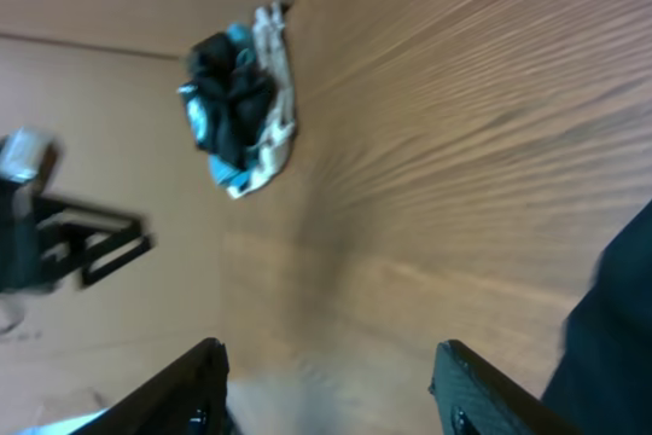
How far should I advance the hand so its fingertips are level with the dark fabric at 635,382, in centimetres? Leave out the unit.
7.8
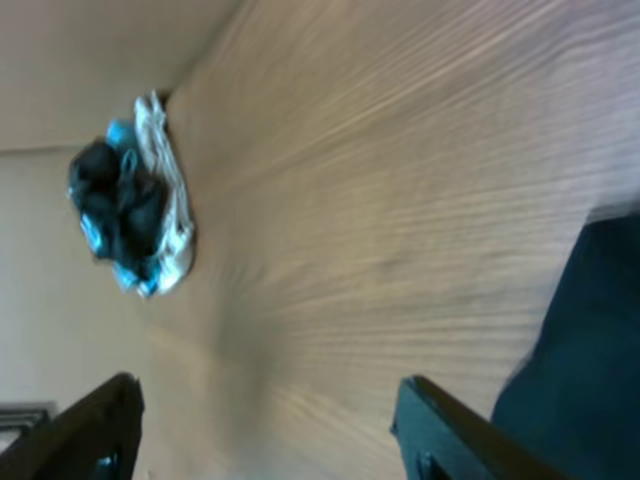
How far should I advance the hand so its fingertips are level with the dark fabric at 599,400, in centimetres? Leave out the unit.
6.6
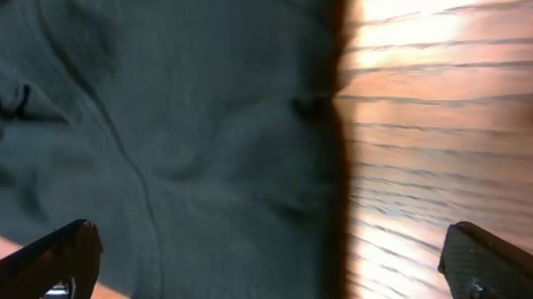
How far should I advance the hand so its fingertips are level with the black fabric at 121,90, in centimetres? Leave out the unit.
10.7
